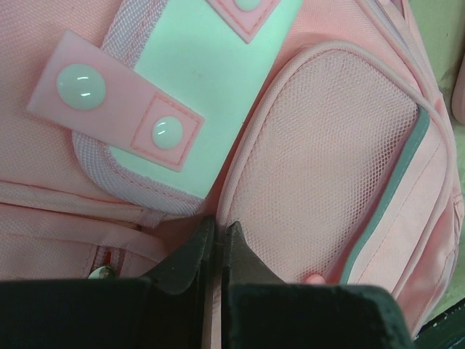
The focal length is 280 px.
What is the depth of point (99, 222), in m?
0.11
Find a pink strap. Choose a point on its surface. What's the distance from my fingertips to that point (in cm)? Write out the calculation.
Where the fingertips would meet: at (221, 223), depth ≈ 14.8 cm
Pink strap: at (123, 121), depth ≈ 9.4 cm
Ahead = object depth - fingertip depth = 9.4 - 14.8 = -5.4 cm
Right of the fingertips ≈ -3.0 cm
Down from the fingertips ≈ -4.3 cm
Distance = sqrt(ahead^2 + right^2 + down^2) = sqrt((-5.4)^2 + (-3.0)^2 + (-4.3)^2) = 7.5 cm
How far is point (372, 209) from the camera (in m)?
0.17
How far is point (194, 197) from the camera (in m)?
0.12
